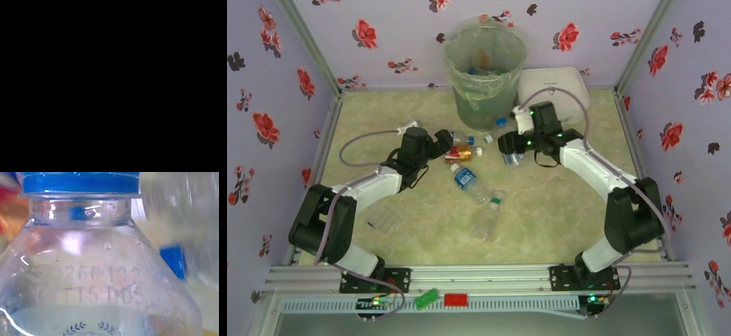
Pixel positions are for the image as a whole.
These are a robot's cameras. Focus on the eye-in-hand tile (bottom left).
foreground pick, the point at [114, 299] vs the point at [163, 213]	The point at [114, 299].
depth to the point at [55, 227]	7.8 cm.
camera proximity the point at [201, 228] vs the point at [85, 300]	The point at [85, 300].
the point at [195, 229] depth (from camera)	25.3 cm.
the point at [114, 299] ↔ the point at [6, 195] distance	21.3 cm.
